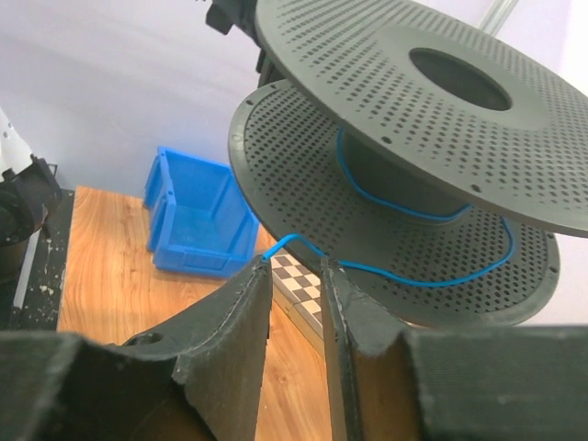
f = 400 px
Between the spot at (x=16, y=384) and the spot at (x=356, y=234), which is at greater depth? spot at (x=356, y=234)
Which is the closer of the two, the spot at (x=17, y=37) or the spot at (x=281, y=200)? spot at (x=281, y=200)
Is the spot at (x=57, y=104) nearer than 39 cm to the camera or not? no
